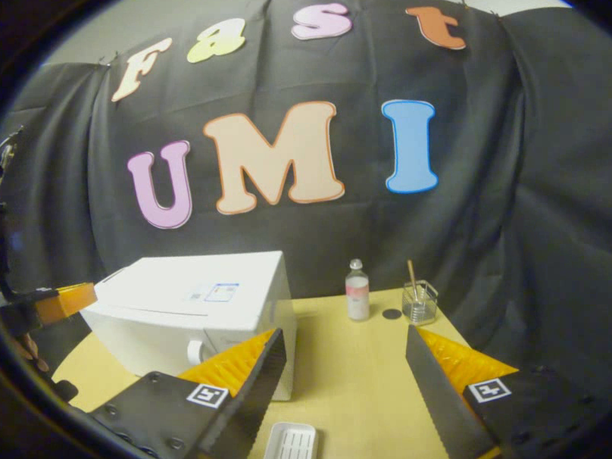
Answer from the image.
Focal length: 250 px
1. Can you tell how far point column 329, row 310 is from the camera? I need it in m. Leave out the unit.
0.671
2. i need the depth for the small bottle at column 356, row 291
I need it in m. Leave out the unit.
0.572
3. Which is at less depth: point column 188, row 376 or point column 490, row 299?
point column 188, row 376
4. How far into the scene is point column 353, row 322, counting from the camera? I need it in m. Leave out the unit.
0.601
